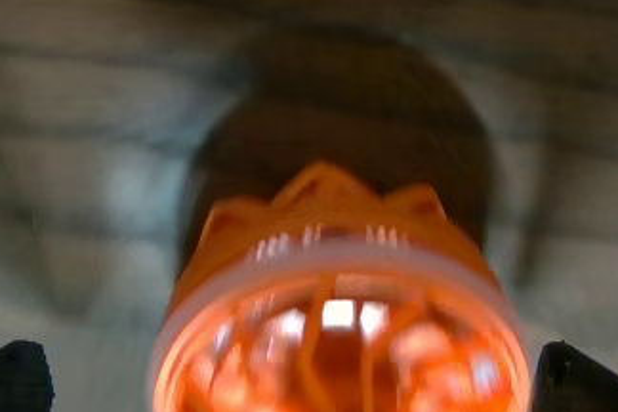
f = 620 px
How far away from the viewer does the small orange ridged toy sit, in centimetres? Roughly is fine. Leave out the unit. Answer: 7
